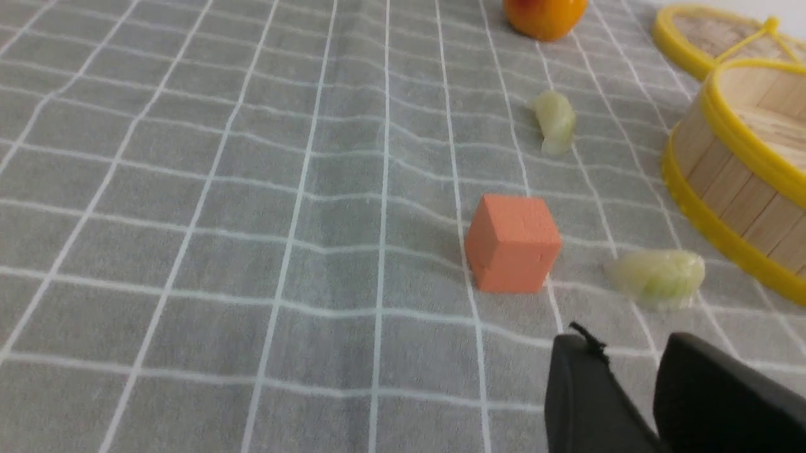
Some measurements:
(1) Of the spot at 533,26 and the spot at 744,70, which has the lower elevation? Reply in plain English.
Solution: The one that's lower is the spot at 533,26.
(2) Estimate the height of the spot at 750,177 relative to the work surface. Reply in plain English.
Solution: Relative to the work surface, the height of the spot at 750,177 is 0.047 m.
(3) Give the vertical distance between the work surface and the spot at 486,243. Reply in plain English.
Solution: Relative to the work surface, the height of the spot at 486,243 is 0.021 m.
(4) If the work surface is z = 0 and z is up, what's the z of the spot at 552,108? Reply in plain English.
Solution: Relative to the work surface, the height of the spot at 552,108 is 0.018 m.
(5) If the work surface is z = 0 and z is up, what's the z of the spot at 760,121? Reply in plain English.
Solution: Measured up from the work surface, the spot at 760,121 is at 0.024 m.
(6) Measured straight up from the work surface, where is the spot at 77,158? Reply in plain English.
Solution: Measured up from the work surface, the spot at 77,158 is at 0.000 m.
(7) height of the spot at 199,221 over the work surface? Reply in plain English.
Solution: Relative to the work surface, the height of the spot at 199,221 is 0.000 m.
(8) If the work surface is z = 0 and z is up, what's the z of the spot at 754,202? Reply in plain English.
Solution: Measured up from the work surface, the spot at 754,202 is at 0.036 m.
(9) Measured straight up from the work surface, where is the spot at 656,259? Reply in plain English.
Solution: Measured up from the work surface, the spot at 656,259 is at 0.017 m.
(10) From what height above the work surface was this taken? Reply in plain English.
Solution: The lens's height over the work surface is 0.210 m.
